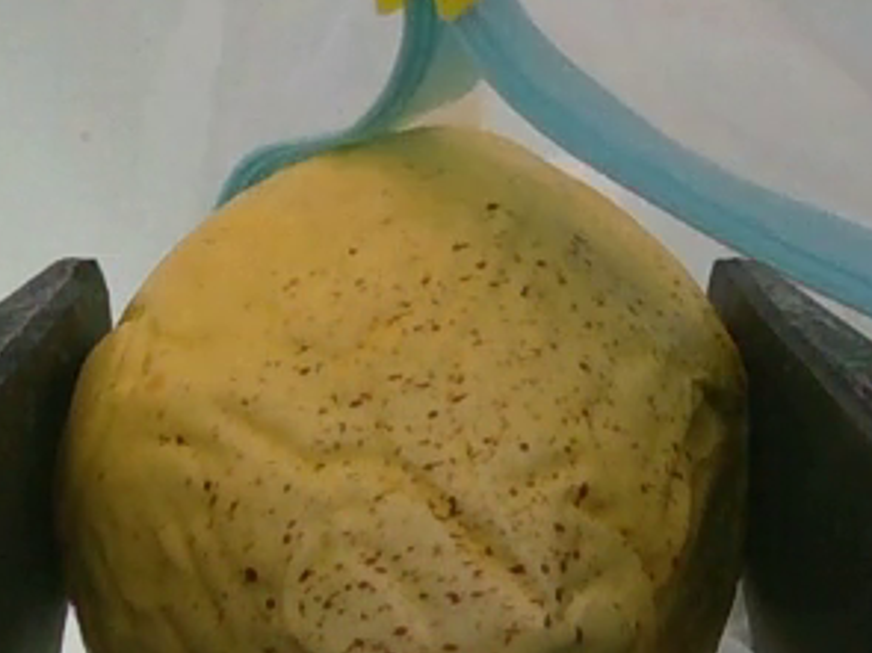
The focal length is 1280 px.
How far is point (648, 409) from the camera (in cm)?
11.0
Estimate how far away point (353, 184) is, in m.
0.12
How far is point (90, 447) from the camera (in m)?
0.12
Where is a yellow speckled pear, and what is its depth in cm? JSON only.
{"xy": [403, 450], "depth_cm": 10.2}
